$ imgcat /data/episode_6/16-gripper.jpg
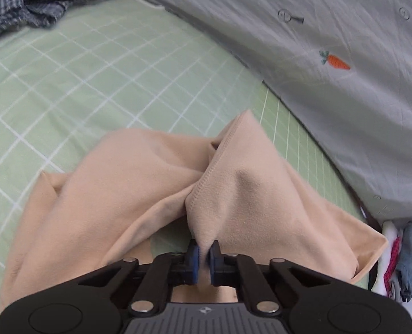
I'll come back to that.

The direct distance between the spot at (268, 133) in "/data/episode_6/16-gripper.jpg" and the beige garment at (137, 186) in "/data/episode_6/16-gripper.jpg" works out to 28 cm.
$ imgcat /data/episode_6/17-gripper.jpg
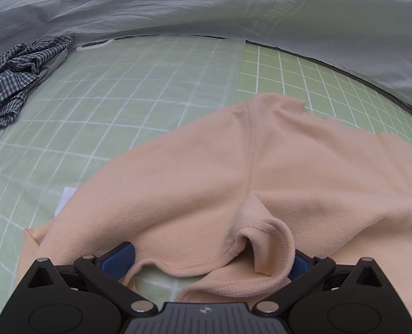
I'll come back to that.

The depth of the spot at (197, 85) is 26 cm.
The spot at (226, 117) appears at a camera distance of 20 cm.
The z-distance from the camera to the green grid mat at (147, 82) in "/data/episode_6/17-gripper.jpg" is 26 cm.
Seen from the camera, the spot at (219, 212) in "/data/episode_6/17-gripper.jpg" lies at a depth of 15 cm.
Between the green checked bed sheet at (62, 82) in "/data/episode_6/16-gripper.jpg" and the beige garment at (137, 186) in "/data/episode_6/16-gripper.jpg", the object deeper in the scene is the green checked bed sheet.
